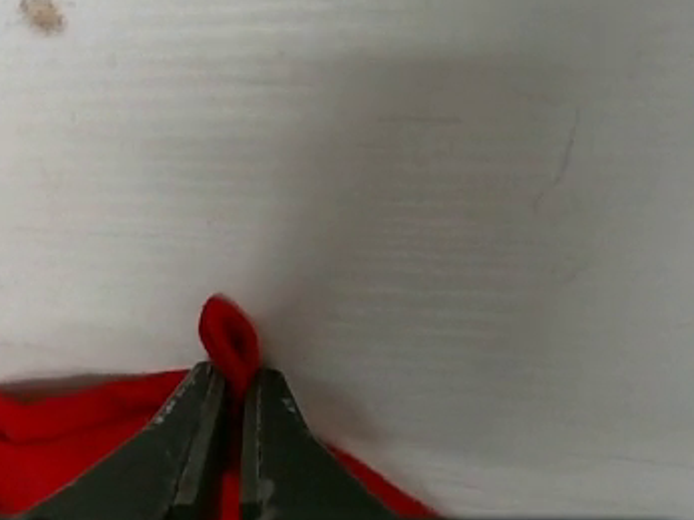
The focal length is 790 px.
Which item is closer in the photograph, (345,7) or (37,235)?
(345,7)

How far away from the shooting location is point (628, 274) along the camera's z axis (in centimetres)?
12.2

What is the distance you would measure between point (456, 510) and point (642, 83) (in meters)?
0.094

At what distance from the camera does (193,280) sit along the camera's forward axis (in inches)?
5.25

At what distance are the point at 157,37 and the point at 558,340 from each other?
0.078m

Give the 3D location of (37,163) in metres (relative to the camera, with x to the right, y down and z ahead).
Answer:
(-0.050, -0.016, 0.123)

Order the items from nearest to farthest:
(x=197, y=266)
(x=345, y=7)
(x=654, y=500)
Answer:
(x=345, y=7) → (x=197, y=266) → (x=654, y=500)

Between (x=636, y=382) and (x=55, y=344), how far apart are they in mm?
105

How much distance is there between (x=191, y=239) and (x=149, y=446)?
4.1 cm

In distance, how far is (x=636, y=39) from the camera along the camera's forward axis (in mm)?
101

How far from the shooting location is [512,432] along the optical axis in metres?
0.145

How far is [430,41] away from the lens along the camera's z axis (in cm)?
10.5

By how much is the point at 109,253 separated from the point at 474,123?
6.4 cm

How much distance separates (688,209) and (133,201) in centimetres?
8.3

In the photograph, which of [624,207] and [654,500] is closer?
[624,207]

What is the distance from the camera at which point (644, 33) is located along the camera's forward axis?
0.331 ft

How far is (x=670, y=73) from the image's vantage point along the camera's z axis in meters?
0.103

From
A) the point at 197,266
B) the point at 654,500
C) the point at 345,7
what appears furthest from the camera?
the point at 654,500

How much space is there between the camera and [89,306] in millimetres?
140

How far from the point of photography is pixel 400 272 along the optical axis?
0.417 ft

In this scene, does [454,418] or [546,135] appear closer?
[546,135]

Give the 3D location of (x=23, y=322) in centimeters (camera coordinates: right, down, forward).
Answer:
(-6.2, 1.2, 14.5)

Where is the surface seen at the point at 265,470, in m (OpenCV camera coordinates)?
(-0.010, 0.025, 0.091)
